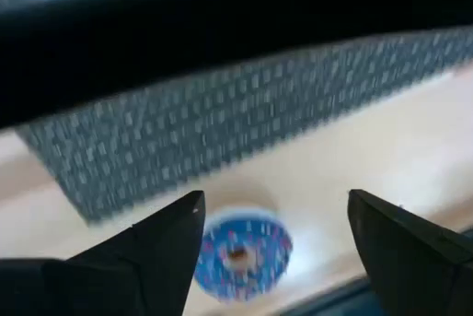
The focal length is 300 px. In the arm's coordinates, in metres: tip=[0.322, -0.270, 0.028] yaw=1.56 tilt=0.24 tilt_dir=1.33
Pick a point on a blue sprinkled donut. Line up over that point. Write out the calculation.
Blue sprinkled donut: pixel (245, 252)
Spot straight below the gripper: (257, 167)
Error right in the image ≈ -0.010 m
Error up in the image ≈ -0.035 m
Image right, in the arm's axes = (cos(yaw), sin(yaw)) = (cos(1.56), sin(1.56)) = (0.011, 1.000)
Image up, in the arm's axes = (-sin(yaw), cos(yaw)) = (-1.000, 0.011)
Move = error right × image right + error up × image up = -0.010 × (0.011, 1.000) + (-0.035) × (-1.000, 0.011) = (0.035, -0.010) m
New position = tip + move = (0.322, -0.270) + (0.035, -0.010) = (0.357, -0.280) m
Length of the move = √(0.035² + (-0.010)²) = 0.036 m
Lined up already (within 0.02 m)? 0.036 ≥ 0.02, so no
